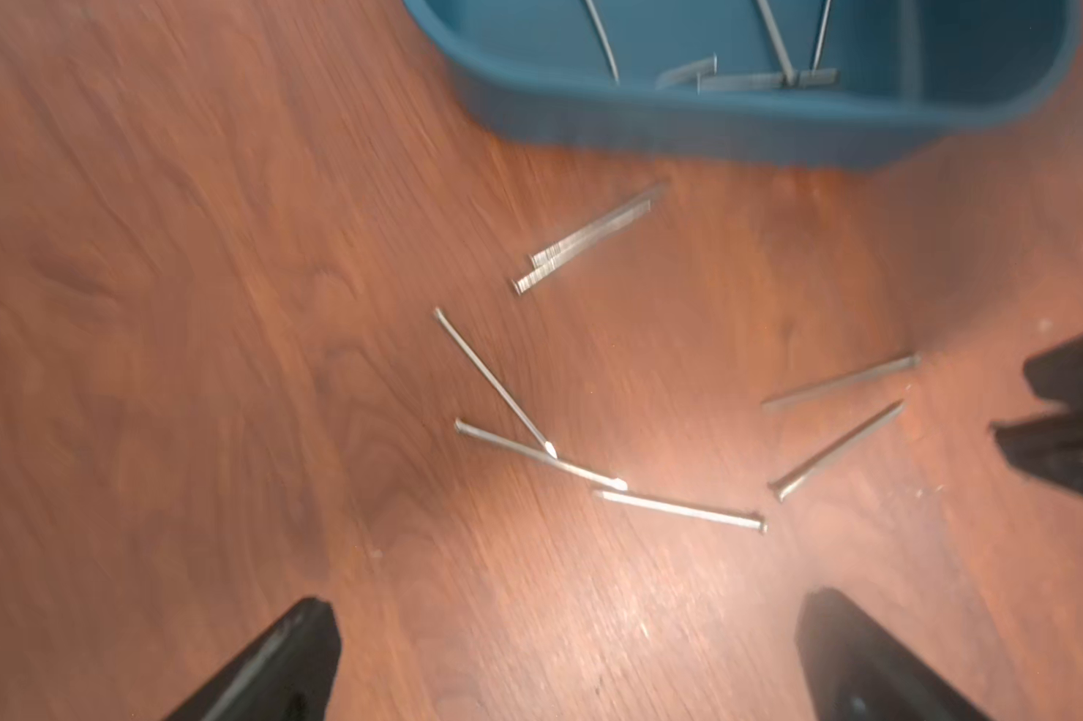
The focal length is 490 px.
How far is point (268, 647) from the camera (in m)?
0.077
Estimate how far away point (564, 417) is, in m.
0.211
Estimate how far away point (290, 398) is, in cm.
20.2
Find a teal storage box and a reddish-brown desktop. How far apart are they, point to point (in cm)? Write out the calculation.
Teal storage box: at (718, 129), depth ~ 18.9 cm
Reddish-brown desktop: at (110, 258), depth ~ 20.1 cm
Difference in the image plane ~ 24.9 cm
Depth difference = 20.1 - 18.9 = 1.2 cm
Total distance = sqrt(difference in the image plane**2 + depth difference**2) = sqrt(24.9**2 + 1.2**2) = 24.9 cm
